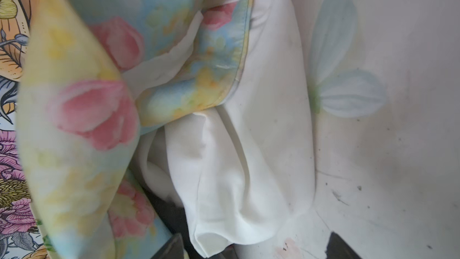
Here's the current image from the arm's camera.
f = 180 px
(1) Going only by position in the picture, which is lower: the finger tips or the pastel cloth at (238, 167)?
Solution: the finger tips
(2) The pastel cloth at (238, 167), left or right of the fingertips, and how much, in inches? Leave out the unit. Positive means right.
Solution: -0.4
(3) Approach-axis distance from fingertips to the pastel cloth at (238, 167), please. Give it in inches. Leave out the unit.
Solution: 2.1
